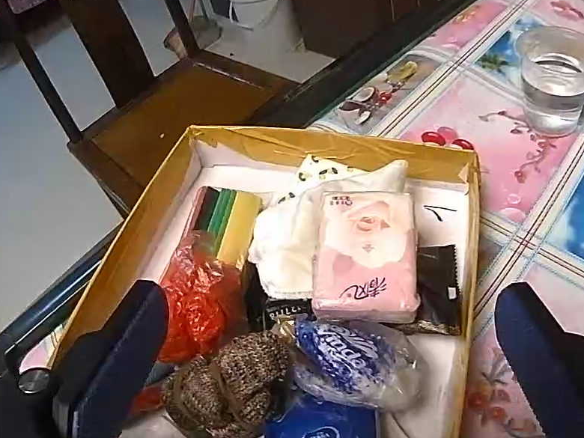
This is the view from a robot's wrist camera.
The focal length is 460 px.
the pink tissue pack @ (365, 271) measured width: 5.4 cm.
distance camera to the box @ (231, 159): 37.8 cm.
